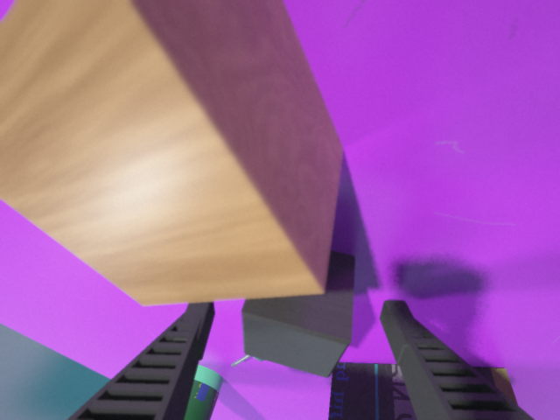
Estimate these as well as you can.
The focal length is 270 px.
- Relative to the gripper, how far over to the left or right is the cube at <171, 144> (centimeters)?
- 2.3 cm left
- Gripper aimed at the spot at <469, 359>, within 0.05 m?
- No
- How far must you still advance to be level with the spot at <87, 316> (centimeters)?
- Around 10.6 cm
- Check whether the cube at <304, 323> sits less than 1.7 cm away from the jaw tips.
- No
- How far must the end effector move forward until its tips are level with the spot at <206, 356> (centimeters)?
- Around 8.4 cm
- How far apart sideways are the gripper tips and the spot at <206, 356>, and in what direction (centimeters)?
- 8.8 cm left
